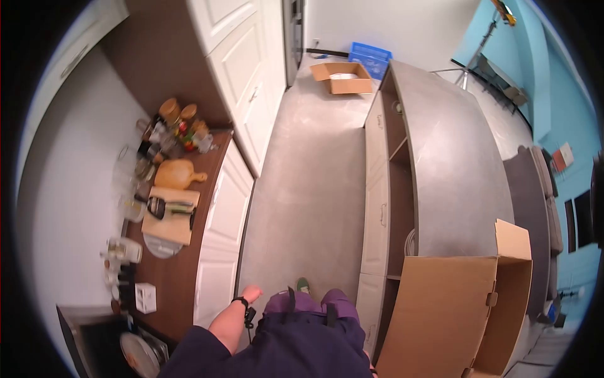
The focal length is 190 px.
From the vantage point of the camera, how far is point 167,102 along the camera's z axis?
2.002 ft

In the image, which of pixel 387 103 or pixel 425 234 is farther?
pixel 387 103

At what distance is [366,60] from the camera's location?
2.080m

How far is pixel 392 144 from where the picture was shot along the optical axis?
1199 mm

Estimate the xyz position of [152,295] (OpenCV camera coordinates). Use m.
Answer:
(-0.738, 0.445, 0.586)

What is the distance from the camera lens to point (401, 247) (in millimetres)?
947

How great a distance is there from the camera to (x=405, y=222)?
1.008 meters

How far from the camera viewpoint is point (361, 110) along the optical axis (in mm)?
1951

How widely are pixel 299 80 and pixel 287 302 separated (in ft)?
7.812

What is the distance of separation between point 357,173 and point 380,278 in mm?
1048

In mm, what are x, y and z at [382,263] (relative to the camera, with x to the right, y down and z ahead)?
(403, 367, 1010)

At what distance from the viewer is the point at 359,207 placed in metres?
1.679

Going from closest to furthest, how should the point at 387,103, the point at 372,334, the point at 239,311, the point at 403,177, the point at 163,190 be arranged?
1. the point at 239,311
2. the point at 163,190
3. the point at 372,334
4. the point at 403,177
5. the point at 387,103

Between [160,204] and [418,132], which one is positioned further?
[418,132]

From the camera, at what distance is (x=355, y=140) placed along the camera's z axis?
1862 millimetres

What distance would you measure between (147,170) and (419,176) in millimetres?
1387

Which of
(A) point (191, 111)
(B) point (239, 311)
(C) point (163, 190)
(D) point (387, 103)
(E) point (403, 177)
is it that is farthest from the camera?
(D) point (387, 103)

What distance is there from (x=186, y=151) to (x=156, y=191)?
0.262 m

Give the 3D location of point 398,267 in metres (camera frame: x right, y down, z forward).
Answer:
(0.466, 0.364, 0.919)

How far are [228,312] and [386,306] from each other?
0.800 m

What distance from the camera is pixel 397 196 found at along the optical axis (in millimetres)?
1054

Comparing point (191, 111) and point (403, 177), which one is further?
point (403, 177)

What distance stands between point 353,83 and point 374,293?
6.963 feet
